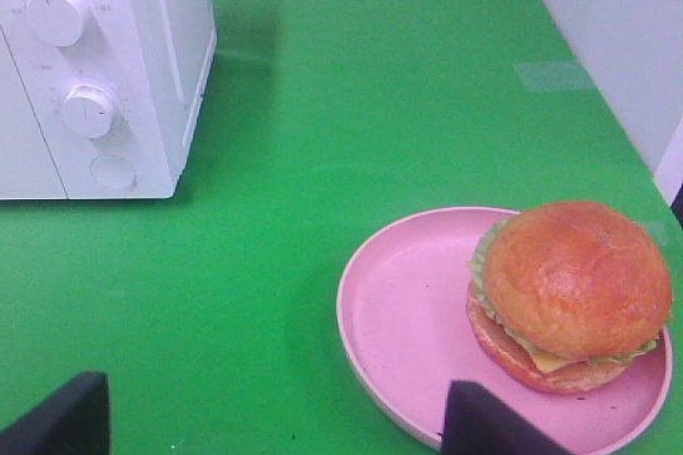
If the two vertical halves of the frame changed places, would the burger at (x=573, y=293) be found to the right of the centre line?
no
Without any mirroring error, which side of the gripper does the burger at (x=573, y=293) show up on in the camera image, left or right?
right
